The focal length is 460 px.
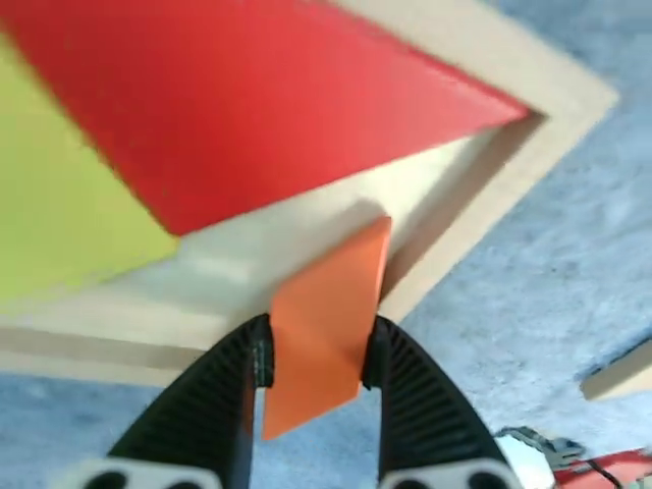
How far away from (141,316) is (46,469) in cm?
11.5

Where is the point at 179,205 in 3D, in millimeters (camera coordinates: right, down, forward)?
(-30, -8, 87)

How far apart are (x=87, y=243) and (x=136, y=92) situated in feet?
0.114

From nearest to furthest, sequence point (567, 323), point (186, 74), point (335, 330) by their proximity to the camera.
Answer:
point (186, 74)
point (335, 330)
point (567, 323)

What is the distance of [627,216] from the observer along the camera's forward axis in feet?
0.383

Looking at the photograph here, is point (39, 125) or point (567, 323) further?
point (567, 323)

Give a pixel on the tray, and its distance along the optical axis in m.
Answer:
(489,204), 0.098 m

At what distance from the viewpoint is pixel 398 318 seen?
0.404 feet

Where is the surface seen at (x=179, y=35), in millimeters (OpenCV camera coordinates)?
(-23, -30, 66)

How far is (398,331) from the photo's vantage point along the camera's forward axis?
11.2 cm

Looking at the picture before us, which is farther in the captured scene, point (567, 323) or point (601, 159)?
point (567, 323)

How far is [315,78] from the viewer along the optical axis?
0.239 feet

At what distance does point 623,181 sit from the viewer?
4.24 inches

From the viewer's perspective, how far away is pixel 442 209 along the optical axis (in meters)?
0.104

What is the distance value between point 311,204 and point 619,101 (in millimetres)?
65

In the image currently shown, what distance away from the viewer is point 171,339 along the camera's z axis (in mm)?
130

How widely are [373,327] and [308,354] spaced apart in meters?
0.019

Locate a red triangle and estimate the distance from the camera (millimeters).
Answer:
(256, 113), 76 millimeters

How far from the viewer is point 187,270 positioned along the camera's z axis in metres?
0.110
